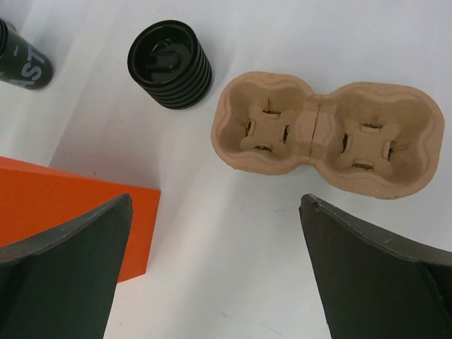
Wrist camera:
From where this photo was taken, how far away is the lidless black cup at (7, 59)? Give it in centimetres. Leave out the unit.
40.7

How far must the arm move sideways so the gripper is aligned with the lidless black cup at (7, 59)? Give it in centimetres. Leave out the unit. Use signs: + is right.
-29.7

